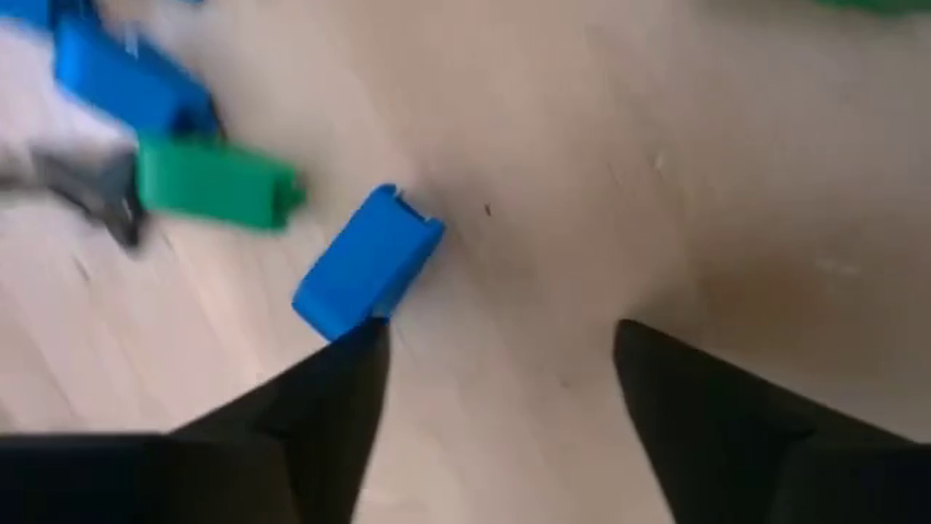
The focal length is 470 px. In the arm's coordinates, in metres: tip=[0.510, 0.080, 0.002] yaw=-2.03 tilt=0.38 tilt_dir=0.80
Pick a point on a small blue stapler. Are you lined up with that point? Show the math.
Small blue stapler: at (368, 262)
Where the gripper would land: (519, 330)
Error right in the image ≈ -0.029 m
Error up in the image ≈ 0.019 m
Image right, in the arm's axes = (cos(yaw), sin(yaw)) = (cos(-2.03), sin(-2.03)) = (-0.443, -0.896)
Image up, in the arm's axes = (-sin(yaw), cos(yaw)) = (0.896, -0.443)
Move = error right × image right + error up × image up = -0.029 × (-0.443, -0.896) + 0.019 × (0.896, -0.443) = (0.030, 0.018) m
New position = tip + move = (0.510, 0.080) + (0.030, 0.018) = (0.540, 0.098) m
Length of the move = √(0.030² + 0.018²) = 0.035 m
Lined up (within 0.02 m)? 0.035 ≥ 0.02, so no
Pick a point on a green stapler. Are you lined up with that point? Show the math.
Green stapler: at (218, 185)
Where the gripper would land: (519, 330)
Error right in the image ≈ -0.071 m
Error up in the image ≈ 0.034 m
Image right, in the arm's axes = (cos(yaw), sin(yaw)) = (cos(-2.03), sin(-2.03)) = (-0.443, -0.896)
Image up, in the arm's axes = (-sin(yaw), cos(yaw)) = (0.896, -0.443)
Move = error right × image right + error up × image up = -0.071 × (-0.443, -0.896) + 0.034 × (0.896, -0.443) = (0.062, 0.049) m
New position = tip + move = (0.510, 0.080) + (0.062, 0.049) = (0.572, 0.129) m
Length of the move = √(0.062² + 0.049²) = 0.079 m
Lined up (within 0.02 m)? 0.079 ≥ 0.02, so no
